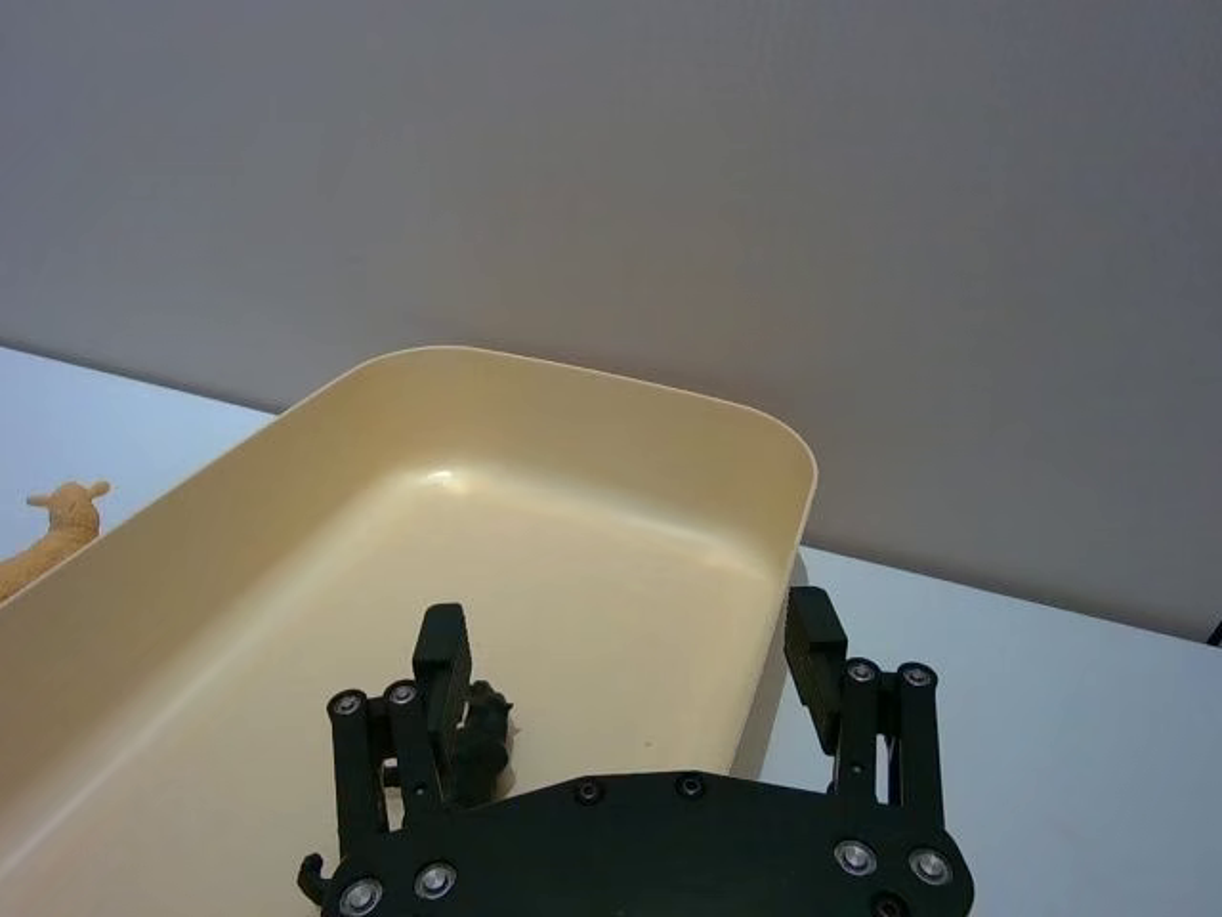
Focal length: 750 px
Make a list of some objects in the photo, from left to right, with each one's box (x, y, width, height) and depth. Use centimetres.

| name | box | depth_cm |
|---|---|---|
| tan toy animal | [0, 481, 111, 121] | 33.8 |
| beige plastic bin | [0, 348, 815, 569] | 39.3 |

